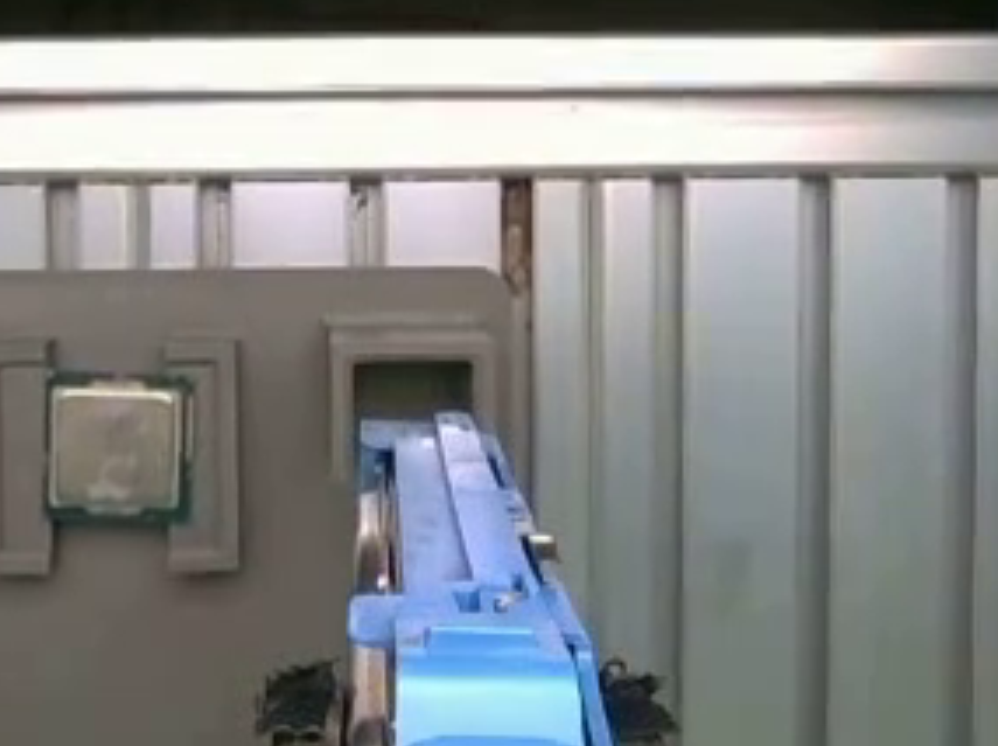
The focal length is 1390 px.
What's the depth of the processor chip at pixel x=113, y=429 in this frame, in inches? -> 13.5
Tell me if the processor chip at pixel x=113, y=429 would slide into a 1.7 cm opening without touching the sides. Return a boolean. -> false
